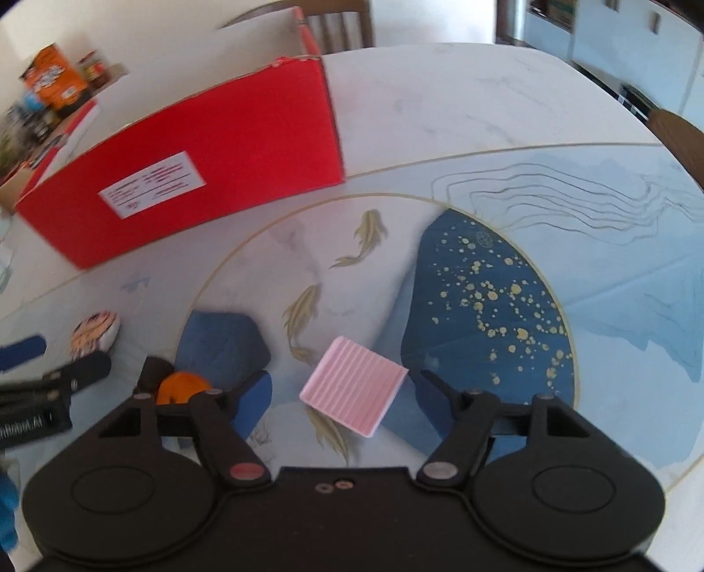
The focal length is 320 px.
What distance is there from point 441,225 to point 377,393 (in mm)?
120

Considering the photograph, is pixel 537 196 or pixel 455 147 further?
pixel 455 147

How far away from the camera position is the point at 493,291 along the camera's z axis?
183 mm

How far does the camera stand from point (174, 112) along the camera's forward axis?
153 mm

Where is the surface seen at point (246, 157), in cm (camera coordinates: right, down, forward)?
(-6.7, -9.7, 20.1)

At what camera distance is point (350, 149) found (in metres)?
0.264

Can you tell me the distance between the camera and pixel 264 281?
0.698 ft

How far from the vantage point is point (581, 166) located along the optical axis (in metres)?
0.221

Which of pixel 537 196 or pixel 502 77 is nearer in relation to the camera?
pixel 537 196

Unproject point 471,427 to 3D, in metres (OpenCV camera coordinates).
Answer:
(0.031, 0.031, 0.073)

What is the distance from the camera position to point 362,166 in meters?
0.250

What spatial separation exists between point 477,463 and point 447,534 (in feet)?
0.076

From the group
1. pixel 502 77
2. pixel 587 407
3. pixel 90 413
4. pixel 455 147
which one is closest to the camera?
pixel 587 407

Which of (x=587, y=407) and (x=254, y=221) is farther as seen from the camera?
(x=254, y=221)

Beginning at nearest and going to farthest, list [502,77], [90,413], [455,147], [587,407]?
[587,407] → [90,413] → [455,147] → [502,77]

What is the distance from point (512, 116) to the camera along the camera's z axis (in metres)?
0.263

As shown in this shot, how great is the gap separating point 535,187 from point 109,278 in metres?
0.375

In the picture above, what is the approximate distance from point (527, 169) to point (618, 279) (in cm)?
11.6

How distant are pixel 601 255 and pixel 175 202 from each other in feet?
1.047

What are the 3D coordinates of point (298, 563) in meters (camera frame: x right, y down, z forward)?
(-0.007, 0.038, 0.035)

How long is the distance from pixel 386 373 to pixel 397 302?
4.5cm

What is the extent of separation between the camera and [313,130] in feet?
0.628

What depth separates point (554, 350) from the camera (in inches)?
6.29
